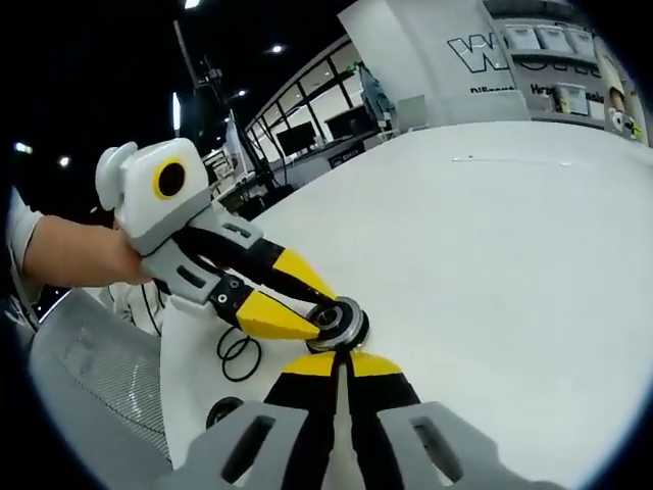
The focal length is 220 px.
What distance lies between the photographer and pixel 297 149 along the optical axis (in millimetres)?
2371

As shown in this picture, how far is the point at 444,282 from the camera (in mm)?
138

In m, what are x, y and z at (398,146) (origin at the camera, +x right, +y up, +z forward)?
(0.208, 0.347, 0.642)

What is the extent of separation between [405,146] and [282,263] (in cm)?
64.2

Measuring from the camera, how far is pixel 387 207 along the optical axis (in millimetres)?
278

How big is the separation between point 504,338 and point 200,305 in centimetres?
17.2

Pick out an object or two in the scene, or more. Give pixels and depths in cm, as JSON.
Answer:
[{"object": "small metal wheel", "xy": [346, 322], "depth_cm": 12.4}]

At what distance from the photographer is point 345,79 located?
2741mm

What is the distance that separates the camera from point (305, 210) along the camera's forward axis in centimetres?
42.0

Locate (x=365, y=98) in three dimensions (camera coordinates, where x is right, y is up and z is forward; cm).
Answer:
(32.9, 169.0, 195.8)

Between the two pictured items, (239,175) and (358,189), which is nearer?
(358,189)

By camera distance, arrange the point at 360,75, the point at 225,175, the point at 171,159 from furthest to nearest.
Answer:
1. the point at 225,175
2. the point at 360,75
3. the point at 171,159

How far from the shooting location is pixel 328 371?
0.081 meters

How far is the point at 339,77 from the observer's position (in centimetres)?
276.3

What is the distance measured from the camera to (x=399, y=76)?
5.429 ft

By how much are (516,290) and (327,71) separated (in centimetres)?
412.1

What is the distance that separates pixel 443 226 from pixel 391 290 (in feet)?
0.299

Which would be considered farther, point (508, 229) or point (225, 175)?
point (225, 175)
